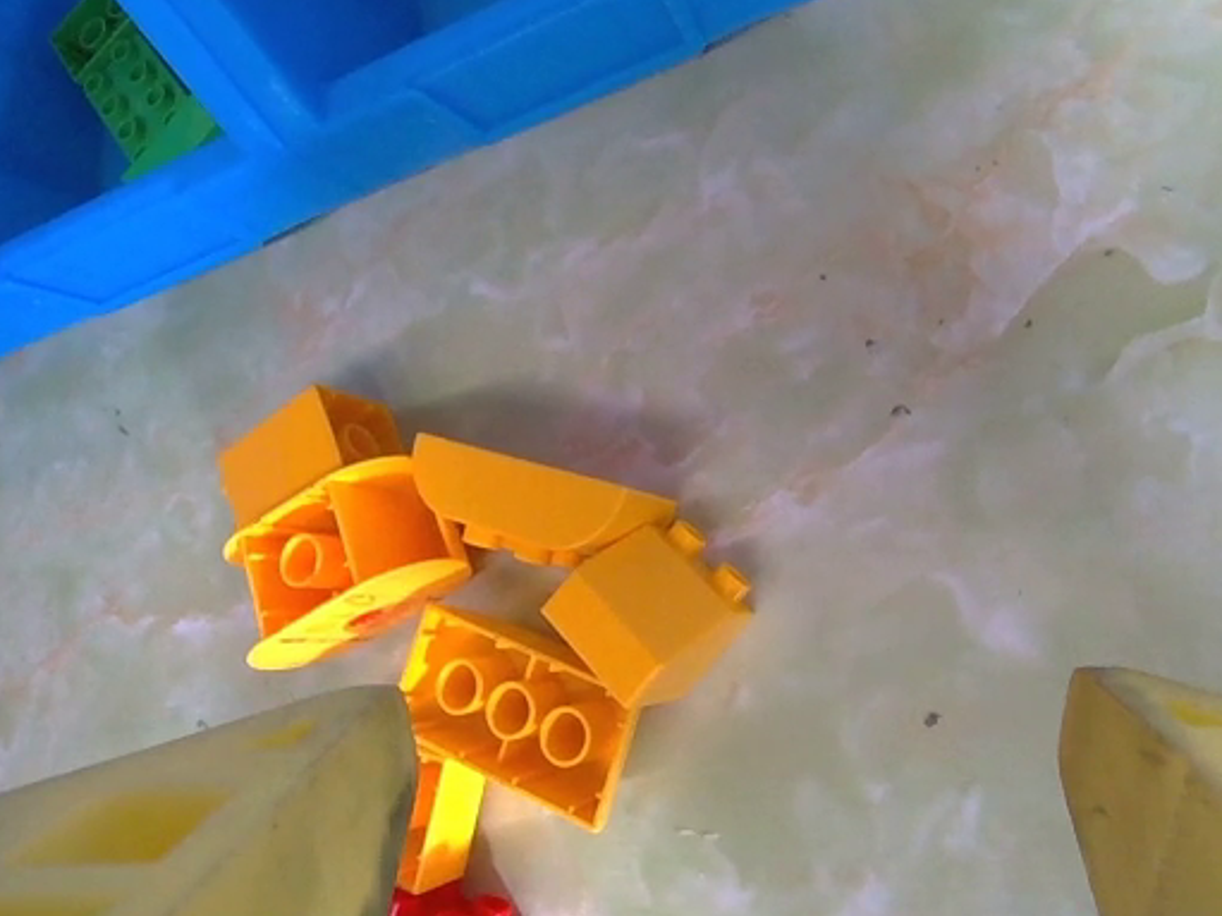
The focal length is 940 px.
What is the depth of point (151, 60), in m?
0.34
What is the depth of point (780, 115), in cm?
26.4
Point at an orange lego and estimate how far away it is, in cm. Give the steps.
Pixel: (646, 613)
Opposite edges: (597, 555), (708, 666)
Span in pixels = √((708 - 597)² + (666 - 555)²) = 157 px
Actual span ≈ 3.8 cm
Distance from the camera = focal length · actual span / span in pixels = 940 · 3.8 / 157 = 22.8 cm
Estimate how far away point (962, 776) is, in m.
0.20
